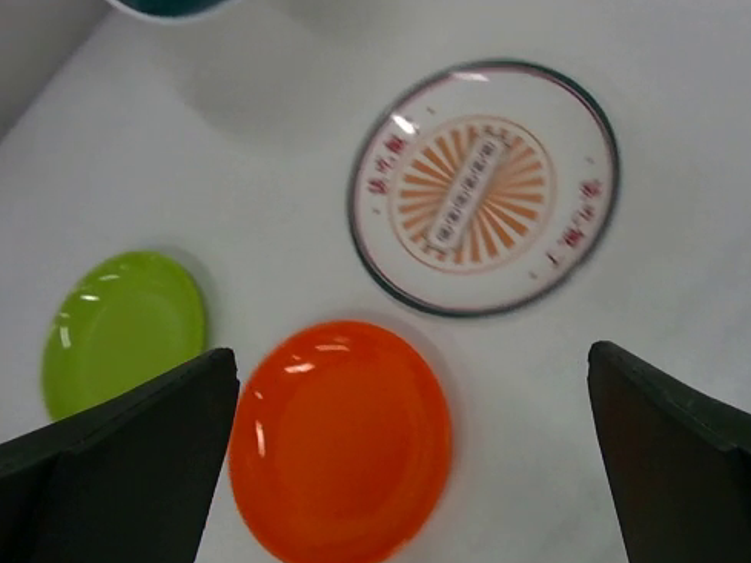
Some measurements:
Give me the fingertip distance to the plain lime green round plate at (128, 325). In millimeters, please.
389 millimetres
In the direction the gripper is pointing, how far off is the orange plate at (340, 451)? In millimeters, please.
79 millimetres
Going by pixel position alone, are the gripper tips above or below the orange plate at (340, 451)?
above
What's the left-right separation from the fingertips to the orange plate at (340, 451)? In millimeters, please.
left 52 millimetres
